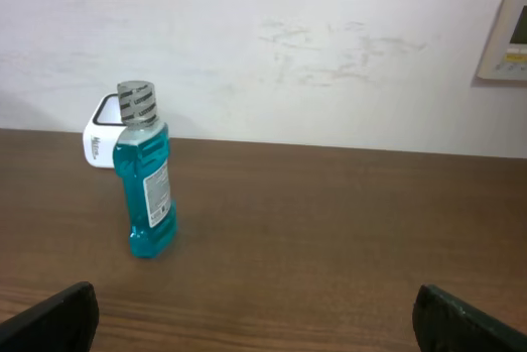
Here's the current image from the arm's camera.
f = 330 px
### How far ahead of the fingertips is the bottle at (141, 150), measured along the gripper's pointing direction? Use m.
Something like 0.20 meters.

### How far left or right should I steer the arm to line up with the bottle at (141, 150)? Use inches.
Around 4 inches to the left.

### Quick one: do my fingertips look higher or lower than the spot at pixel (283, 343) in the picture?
In the picture, the fingertips appear higher than the spot at pixel (283, 343).

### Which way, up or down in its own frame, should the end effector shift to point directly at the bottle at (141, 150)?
Move down.

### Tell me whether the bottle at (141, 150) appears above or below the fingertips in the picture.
The bottle at (141, 150) appears above the fingertips in the picture.

